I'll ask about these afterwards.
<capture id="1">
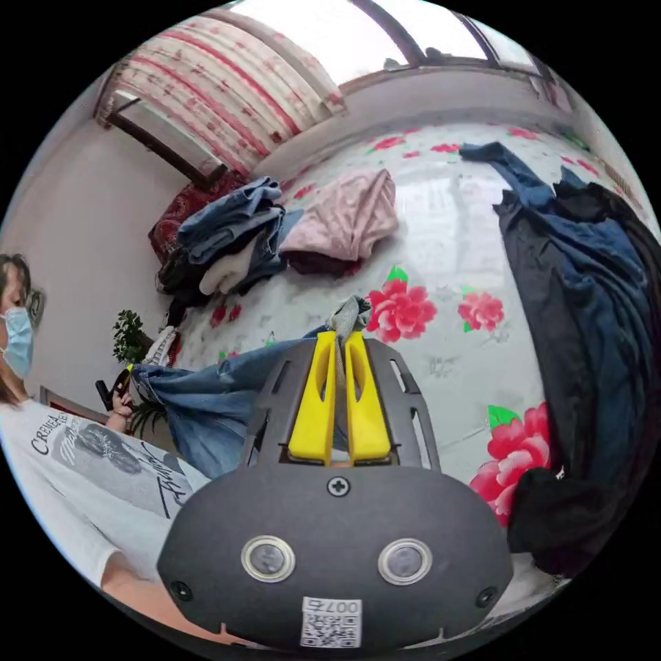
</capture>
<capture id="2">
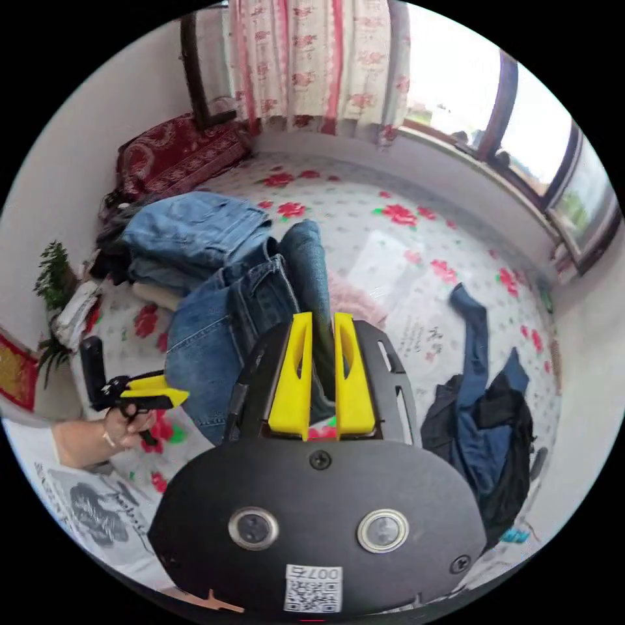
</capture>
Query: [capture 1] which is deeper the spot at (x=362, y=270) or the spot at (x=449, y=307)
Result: The spot at (x=362, y=270)
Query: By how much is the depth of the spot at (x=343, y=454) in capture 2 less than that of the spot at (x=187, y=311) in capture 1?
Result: 1.325 meters
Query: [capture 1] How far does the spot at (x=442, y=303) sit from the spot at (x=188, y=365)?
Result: Approximately 1.261 meters
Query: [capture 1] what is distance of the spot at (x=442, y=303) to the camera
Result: Approximately 0.385 meters
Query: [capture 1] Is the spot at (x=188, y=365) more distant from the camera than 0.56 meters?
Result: Yes
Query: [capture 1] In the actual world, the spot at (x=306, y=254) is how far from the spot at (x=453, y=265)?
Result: Approximately 0.419 meters
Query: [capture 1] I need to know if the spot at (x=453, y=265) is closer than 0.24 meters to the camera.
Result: No
